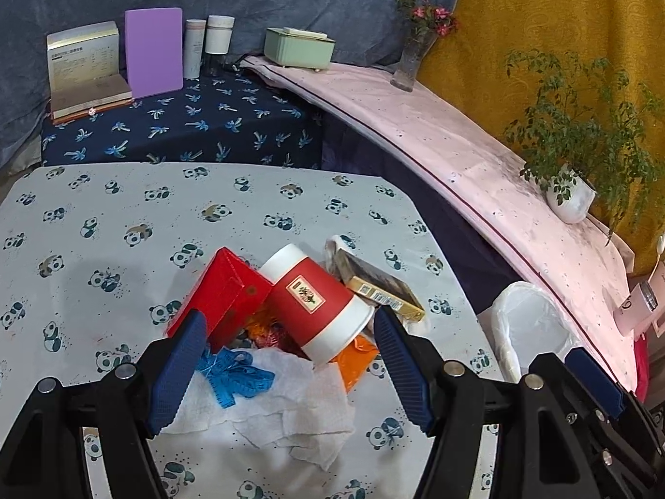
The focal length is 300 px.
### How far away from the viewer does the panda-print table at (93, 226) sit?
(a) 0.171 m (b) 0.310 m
(b) 0.310 m

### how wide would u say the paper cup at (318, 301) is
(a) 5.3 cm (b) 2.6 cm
(a) 5.3 cm

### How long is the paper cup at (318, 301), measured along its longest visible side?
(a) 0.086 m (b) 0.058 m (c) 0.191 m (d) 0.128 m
(a) 0.086 m

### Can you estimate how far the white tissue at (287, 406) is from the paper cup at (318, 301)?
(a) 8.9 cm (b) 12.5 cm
(a) 8.9 cm

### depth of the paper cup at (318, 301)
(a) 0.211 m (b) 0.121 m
(a) 0.211 m

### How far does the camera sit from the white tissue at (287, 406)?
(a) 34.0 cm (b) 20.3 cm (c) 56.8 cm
(b) 20.3 cm

